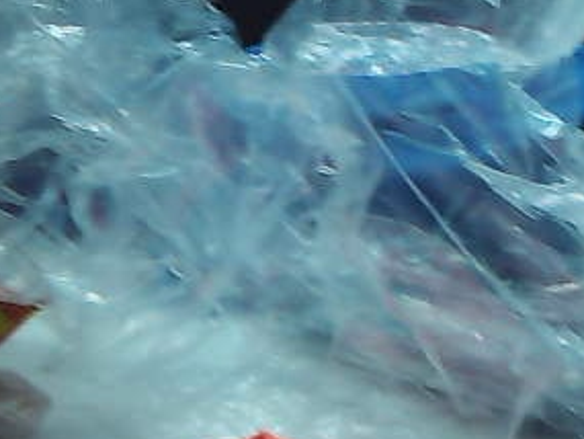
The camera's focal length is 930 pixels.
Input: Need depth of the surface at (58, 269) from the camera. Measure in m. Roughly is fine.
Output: The estimated depth of the surface at (58, 269) from the camera is 0.42 m.
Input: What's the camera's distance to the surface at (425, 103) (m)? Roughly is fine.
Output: Looking through the camera, the surface at (425, 103) is about 0.34 m away.
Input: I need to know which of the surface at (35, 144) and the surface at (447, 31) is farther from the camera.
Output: Of the two, the surface at (35, 144) and the surface at (447, 31), the farther is the surface at (35, 144).
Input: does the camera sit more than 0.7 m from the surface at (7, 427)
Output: no
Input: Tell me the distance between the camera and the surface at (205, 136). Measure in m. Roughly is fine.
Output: Along the camera's viewing axis, the surface at (205, 136) is 0.38 m out.
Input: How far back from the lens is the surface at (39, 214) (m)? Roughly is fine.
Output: Relative to the camera, the surface at (39, 214) sits at a depth of 0.42 m.
